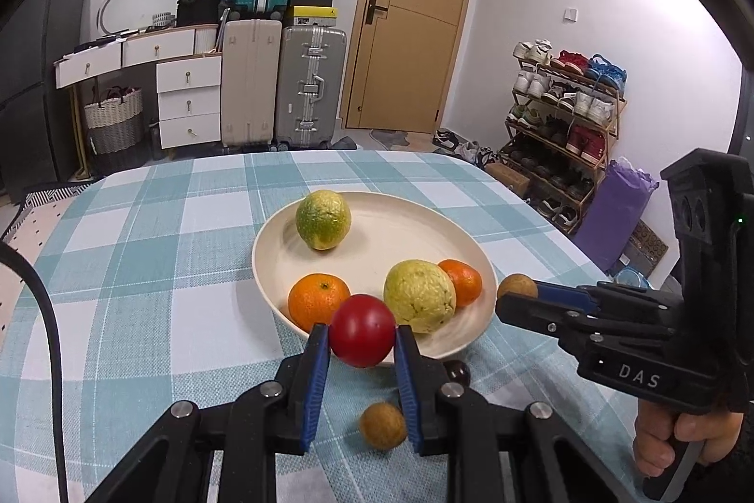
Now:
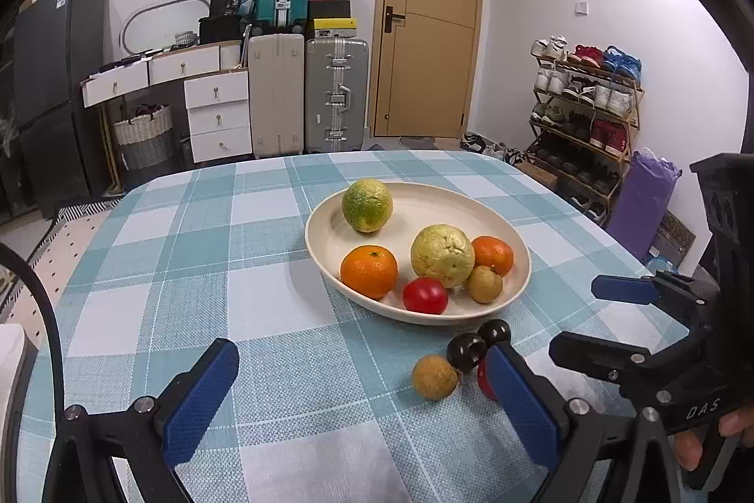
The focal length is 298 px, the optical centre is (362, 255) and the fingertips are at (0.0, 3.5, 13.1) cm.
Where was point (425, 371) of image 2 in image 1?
[373, 422]
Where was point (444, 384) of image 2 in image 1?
[393, 437]
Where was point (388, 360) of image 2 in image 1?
[336, 401]
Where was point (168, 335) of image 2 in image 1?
[113, 361]
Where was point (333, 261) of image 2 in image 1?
[282, 284]
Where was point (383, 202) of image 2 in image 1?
[340, 218]
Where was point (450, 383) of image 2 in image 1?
[399, 436]
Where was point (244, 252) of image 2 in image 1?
[191, 268]
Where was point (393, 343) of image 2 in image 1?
[342, 382]
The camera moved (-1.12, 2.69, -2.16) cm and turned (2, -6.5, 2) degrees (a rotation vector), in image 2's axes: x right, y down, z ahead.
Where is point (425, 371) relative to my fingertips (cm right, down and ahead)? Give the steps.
In image 1: (373, 422)
Lens distortion: too large to triangulate
Depth by eye: about 15.7 cm
Right of the camera: about 3.6 cm
Down from the camera: about 6.6 cm
Offset = (right, down, depth) - fingertips = (3.6, 6.6, 15.7) - (0.0, 3.5, 13.1) = (3.6, 3.1, 2.6) cm
Is that point where the fingertips would close? no
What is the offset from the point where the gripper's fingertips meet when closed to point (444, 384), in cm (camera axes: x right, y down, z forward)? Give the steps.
In image 1: (393, 437)
Lens distortion: too large to triangulate
Depth by eye: about 15.0 cm
Right of the camera: about 4.6 cm
Down from the camera: about 7.2 cm
Offset = (right, down, depth) - fingertips = (4.6, 7.2, 15.0) - (0.0, 3.5, 13.1) = (4.6, 3.7, 1.9) cm
Is that point where the fingertips would close? no
